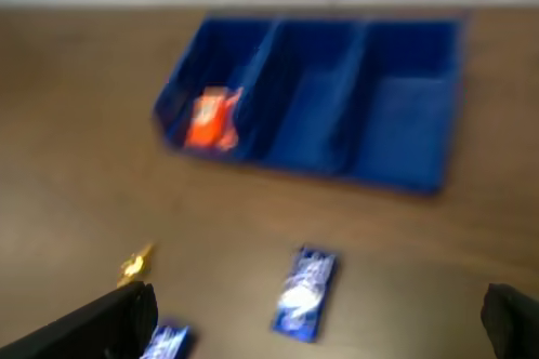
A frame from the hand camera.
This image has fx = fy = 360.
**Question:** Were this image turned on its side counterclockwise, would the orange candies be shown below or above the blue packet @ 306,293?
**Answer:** below

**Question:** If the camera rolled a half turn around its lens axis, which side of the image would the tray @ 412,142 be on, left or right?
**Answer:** left

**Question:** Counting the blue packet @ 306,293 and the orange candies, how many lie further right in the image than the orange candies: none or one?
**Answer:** one

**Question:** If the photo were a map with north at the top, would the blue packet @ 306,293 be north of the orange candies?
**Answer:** no

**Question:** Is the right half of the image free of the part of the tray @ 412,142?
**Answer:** no

